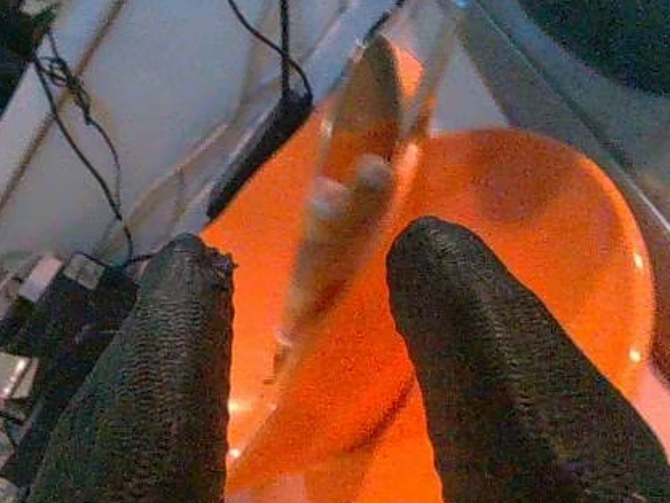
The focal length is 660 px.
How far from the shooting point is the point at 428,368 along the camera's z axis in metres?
0.087

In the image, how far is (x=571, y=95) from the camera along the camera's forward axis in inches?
9.67

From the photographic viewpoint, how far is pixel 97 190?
0.645m

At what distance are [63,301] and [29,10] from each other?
276 mm

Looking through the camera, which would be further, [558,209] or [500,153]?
[500,153]

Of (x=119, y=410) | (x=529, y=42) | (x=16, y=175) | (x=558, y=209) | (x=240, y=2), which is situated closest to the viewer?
(x=119, y=410)

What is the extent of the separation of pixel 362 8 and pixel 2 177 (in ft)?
1.309

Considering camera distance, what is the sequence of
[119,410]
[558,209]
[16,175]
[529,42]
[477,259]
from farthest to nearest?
[16,175] > [529,42] > [558,209] > [477,259] > [119,410]

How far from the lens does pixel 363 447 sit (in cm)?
21.3

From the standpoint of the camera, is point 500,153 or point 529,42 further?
point 529,42

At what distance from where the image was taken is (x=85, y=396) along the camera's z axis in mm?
68

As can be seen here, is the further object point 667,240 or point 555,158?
point 555,158

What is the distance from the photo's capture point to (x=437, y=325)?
0.084 m

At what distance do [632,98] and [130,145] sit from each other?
0.497 metres

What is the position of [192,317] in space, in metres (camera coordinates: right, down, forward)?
(-0.017, 0.008, 0.077)

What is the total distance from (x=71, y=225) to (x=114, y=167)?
0.318 ft

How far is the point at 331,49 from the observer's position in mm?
557

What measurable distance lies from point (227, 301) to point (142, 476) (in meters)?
0.032

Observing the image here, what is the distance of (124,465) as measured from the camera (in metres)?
0.060

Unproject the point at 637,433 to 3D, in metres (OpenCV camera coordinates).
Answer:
(0.029, 0.017, 0.066)

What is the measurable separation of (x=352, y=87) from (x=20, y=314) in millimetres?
538

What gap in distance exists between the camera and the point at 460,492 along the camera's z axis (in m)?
0.076

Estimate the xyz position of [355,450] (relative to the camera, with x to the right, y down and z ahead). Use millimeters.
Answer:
(6, 64, 214)
